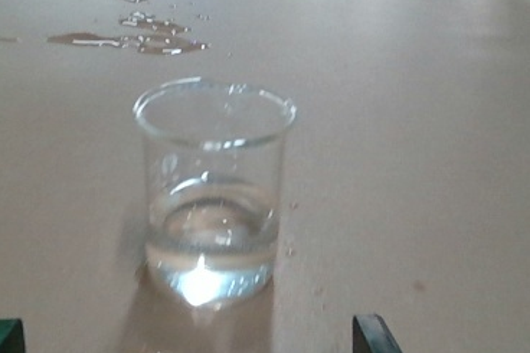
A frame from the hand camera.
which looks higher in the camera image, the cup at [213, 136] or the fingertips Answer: the cup at [213, 136]
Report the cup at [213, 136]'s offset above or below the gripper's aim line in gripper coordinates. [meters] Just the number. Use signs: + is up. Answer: 0.036
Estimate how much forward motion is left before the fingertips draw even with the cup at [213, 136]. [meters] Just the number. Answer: 0.134
